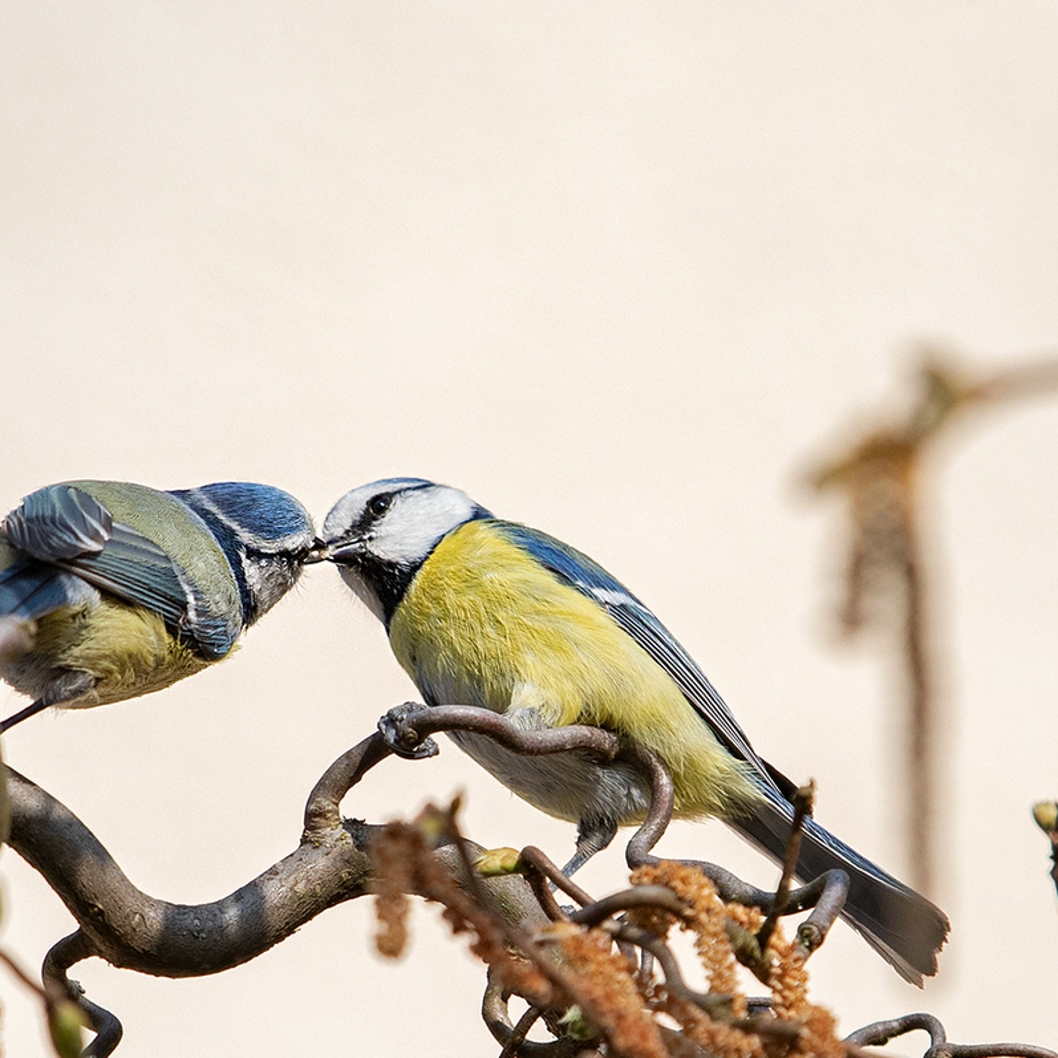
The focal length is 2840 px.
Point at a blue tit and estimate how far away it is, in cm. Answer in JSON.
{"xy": [587, 676], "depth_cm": 42.7}
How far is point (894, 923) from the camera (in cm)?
41.1
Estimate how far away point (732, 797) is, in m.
0.435
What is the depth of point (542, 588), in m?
0.440
